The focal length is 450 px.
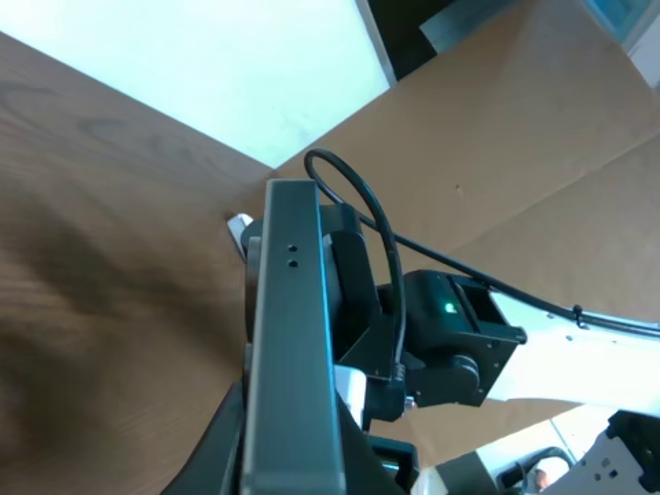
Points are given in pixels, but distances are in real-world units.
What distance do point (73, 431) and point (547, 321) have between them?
0.333m

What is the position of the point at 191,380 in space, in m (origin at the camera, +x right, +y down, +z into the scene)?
(-0.141, 0.135, 0.445)

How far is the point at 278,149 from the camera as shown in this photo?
43.06 inches

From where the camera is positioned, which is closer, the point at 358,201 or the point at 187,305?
the point at 187,305

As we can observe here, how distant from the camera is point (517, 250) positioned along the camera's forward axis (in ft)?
3.049

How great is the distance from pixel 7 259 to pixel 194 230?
0.306m

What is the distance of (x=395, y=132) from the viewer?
1.058m

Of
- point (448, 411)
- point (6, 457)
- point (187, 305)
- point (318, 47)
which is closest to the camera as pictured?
point (6, 457)

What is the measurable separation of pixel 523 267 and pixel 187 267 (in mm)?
674

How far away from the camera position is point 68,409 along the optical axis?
30.4 cm

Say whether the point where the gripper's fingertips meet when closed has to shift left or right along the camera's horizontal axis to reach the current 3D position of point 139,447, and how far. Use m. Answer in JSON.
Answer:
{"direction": "left", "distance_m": 0.144}

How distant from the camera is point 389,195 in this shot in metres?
1.037

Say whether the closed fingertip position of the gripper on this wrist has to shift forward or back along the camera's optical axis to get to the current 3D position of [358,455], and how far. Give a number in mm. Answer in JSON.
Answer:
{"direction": "back", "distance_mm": 23}

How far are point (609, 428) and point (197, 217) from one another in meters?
0.542

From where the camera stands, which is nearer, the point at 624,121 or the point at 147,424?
the point at 147,424

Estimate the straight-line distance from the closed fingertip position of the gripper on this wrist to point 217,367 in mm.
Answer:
431

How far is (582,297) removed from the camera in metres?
0.880

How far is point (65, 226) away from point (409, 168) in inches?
30.76

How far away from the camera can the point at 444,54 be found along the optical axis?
104.8 cm

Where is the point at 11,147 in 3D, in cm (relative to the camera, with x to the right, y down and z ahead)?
(-29.0, -9.1, 38.5)

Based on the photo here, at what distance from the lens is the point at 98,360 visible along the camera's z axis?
1.152ft

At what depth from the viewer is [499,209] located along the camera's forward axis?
37.53 inches

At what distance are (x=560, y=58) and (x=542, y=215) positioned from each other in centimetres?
33.3

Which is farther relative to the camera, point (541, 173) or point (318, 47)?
point (541, 173)

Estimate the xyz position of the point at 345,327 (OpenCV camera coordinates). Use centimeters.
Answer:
(0.9, 4.7, 26.1)

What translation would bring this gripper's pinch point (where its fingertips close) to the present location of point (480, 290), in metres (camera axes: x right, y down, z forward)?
(0.111, -0.004, 0.222)

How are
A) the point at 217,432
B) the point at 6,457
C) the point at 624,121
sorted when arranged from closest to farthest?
the point at 217,432 < the point at 6,457 < the point at 624,121
